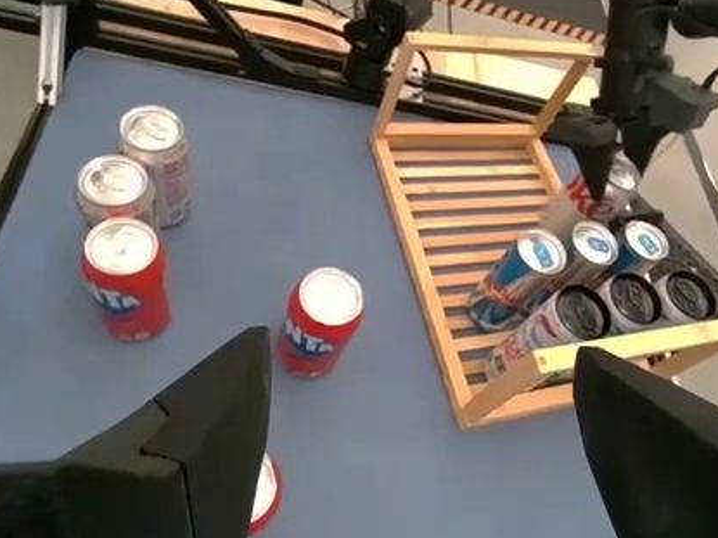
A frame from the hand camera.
1. Which is at a greater distance from the camera, the point at column 127, row 87 or the point at column 478, row 83?
the point at column 478, row 83
2. Compared with the point at column 653, row 480, is the point at column 4, row 94 closer to the camera? Yes or no?
no
3. Tell me the distance between the camera and the point at column 83, row 298.
approx. 548mm
4. depth from camera for the point at column 147, row 360
approx. 532mm
5. Distance from the point at column 580, row 327 to the point at column 83, row 298?
approx. 456mm
